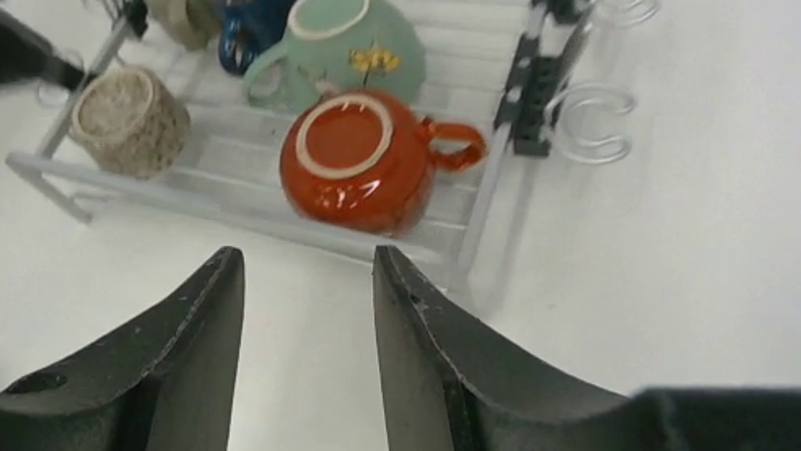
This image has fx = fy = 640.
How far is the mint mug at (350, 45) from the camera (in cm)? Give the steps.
Physical size ≈ 9.4 cm
Opposite edges: (264, 53), (418, 39)
Size in the image = √((418 - 264)² + (53 - 39)²) = 155 px
Depth = focal length × physical size / size in the image = 640 × 9.4 / 155 = 38.8 cm
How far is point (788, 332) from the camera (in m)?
0.315
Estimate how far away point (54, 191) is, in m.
0.445
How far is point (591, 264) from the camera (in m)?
0.359
